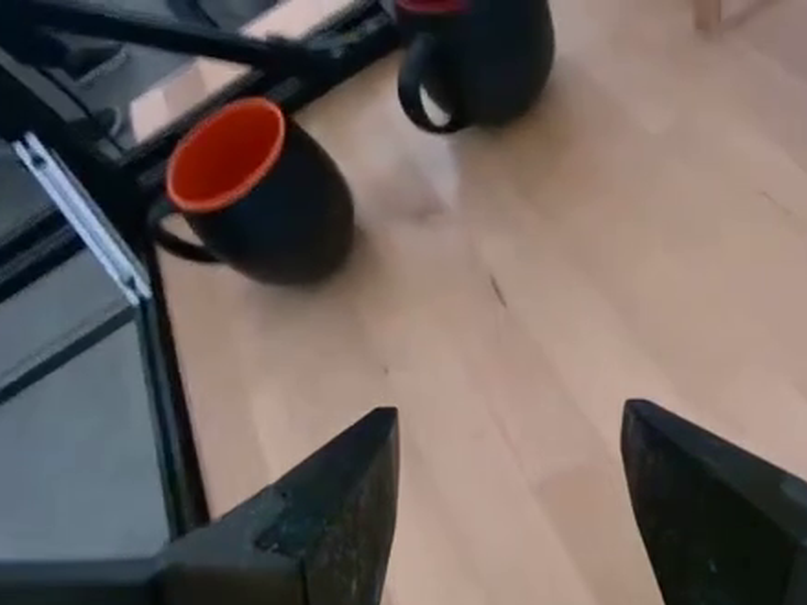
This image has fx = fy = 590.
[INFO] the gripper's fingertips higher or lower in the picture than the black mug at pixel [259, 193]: lower
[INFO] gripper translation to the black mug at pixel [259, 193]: left: 12.7cm / up: 0.9cm / forward: 25.7cm
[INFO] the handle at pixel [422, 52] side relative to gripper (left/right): left
